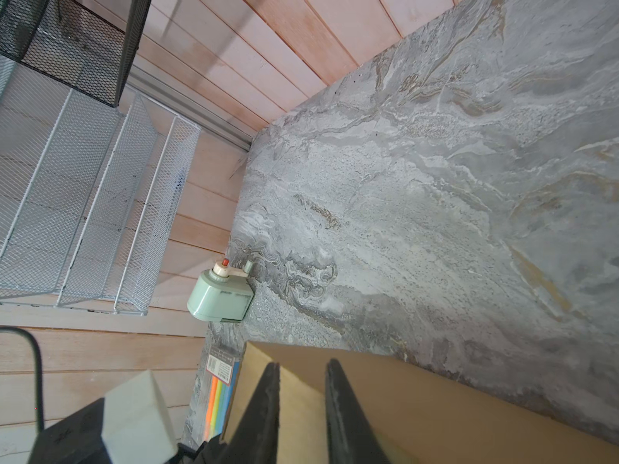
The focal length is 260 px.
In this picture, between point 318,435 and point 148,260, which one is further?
point 148,260

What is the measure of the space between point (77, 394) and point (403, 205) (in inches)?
24.60

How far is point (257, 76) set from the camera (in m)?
0.463

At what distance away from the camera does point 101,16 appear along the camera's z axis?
1.286ft

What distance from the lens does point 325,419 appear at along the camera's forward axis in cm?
8.0

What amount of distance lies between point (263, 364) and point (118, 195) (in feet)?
1.672

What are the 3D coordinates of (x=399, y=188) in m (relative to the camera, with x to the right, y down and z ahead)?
(0.096, -0.045, 0.282)

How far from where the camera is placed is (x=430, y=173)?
260mm

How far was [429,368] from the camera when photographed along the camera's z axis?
0.218 m

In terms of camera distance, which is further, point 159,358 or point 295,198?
point 159,358

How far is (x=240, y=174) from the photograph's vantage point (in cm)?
65.7

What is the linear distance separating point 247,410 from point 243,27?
1.506ft

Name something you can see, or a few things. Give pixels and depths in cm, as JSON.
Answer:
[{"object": "pen pack label", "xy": [218, 364], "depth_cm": 42.7}]

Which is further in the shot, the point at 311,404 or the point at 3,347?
the point at 3,347

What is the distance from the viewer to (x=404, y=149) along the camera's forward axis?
0.949 ft

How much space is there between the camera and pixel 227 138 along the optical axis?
626 millimetres

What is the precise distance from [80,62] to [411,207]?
0.476 m

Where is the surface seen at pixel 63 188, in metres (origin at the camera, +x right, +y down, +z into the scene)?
(-0.426, -0.070, 0.434)
